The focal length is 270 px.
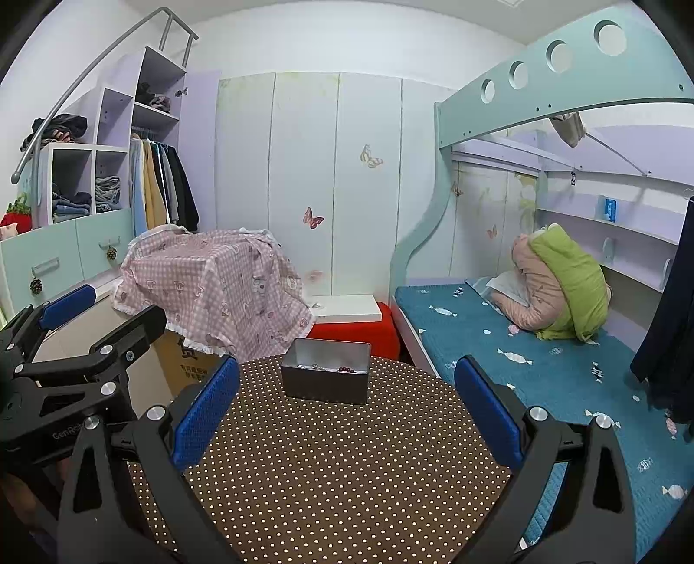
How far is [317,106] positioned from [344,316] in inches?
50.06

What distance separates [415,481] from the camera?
0.266 metres

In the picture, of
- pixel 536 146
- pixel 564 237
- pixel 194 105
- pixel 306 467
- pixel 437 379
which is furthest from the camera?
pixel 536 146

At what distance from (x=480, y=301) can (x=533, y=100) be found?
1.191m

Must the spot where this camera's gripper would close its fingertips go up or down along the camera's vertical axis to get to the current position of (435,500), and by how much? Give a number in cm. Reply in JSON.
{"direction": "down", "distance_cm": 22.9}

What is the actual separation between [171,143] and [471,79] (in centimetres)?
205.8

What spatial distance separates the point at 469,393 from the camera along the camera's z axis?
0.091 meters

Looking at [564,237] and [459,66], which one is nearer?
[564,237]

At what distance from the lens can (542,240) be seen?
1124 millimetres

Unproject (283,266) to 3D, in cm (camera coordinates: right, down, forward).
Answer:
(-33.0, -8.6, 138.8)

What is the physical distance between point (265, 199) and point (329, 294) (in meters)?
0.732

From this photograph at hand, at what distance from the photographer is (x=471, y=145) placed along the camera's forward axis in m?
1.436

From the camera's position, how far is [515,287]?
1.286 metres

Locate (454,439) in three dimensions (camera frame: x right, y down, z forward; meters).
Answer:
(0.161, 0.235, 0.328)

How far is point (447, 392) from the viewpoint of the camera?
1.410 feet

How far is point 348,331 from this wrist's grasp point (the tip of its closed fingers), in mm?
1334

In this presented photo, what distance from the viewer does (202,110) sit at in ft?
4.059

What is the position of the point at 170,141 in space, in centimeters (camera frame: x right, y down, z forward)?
(-111.8, -89.9, 125.1)

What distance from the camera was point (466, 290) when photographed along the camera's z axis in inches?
66.03

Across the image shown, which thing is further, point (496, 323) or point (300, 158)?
point (300, 158)

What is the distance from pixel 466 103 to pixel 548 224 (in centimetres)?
110.8

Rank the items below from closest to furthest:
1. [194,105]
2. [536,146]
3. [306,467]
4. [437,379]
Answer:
[306,467] → [437,379] → [194,105] → [536,146]

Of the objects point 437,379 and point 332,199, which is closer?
point 437,379

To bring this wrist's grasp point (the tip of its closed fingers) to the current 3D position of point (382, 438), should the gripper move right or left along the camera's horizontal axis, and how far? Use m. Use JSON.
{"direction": "right", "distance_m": 0.052}

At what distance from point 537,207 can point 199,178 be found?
7.753 ft

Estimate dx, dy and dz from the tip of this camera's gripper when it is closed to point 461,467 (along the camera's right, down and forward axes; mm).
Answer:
(155, 214, 146)

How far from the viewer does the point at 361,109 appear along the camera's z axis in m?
1.388
